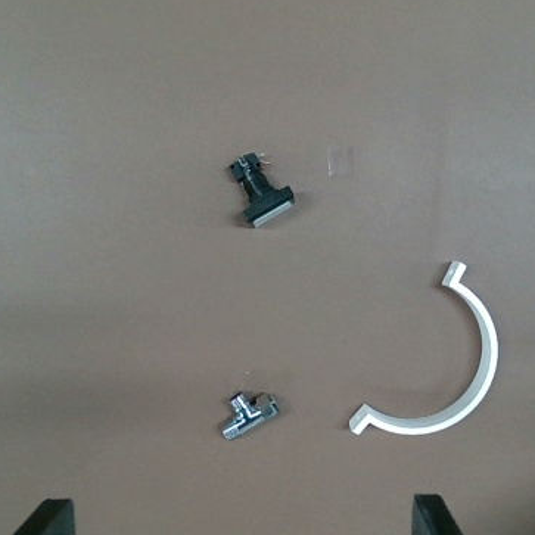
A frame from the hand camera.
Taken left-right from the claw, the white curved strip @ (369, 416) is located 9 centimeters right.
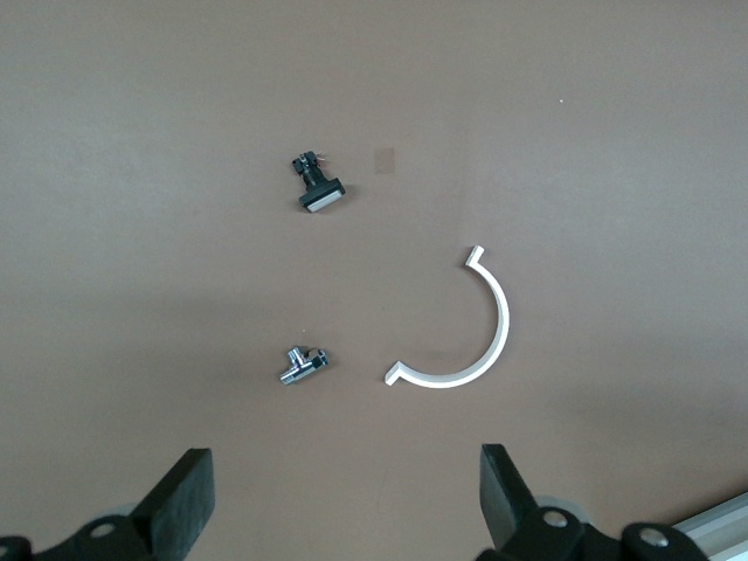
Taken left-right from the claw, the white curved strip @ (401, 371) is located 4 centimeters right.
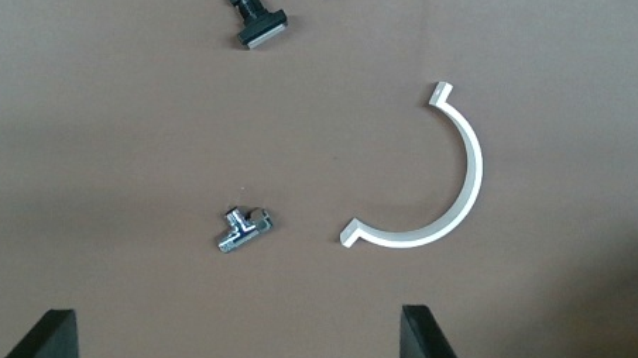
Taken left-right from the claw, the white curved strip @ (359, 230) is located 9 centimeters right.
